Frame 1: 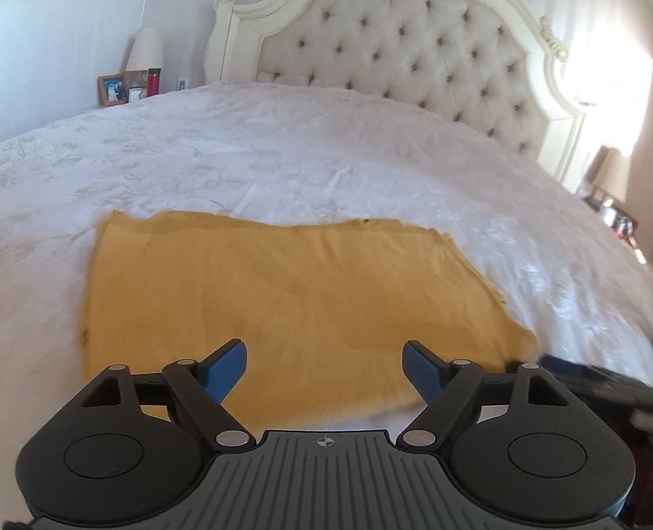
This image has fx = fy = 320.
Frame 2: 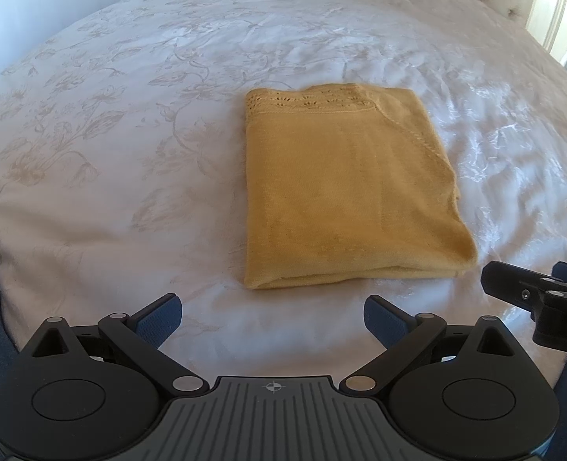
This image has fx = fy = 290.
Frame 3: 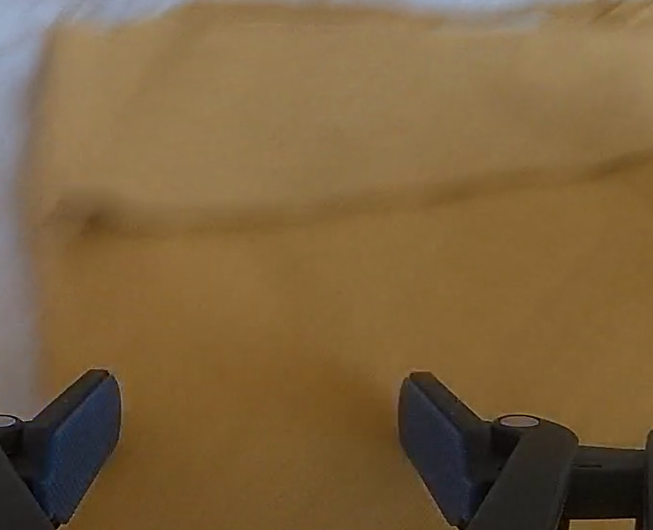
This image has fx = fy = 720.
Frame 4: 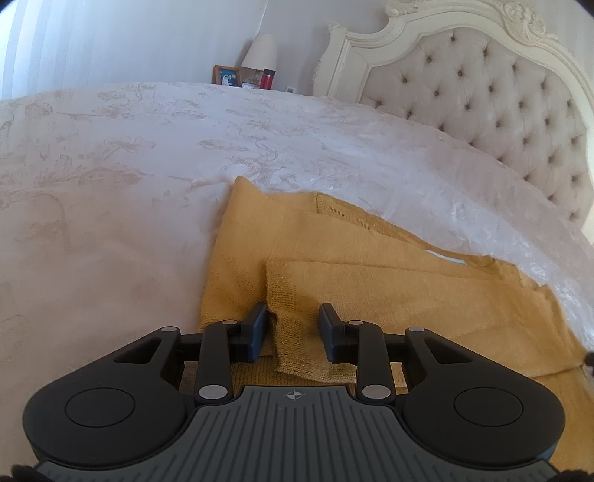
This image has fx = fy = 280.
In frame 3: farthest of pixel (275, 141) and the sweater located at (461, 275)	pixel (275, 141)
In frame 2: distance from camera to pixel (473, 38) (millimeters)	571
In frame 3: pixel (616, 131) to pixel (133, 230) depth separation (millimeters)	46
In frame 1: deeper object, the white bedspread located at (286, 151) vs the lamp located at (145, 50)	lamp
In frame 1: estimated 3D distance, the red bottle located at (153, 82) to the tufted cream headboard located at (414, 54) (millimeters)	1088
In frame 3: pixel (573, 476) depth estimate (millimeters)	91
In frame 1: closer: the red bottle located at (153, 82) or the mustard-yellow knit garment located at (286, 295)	mustard-yellow knit garment
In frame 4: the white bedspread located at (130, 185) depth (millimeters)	181
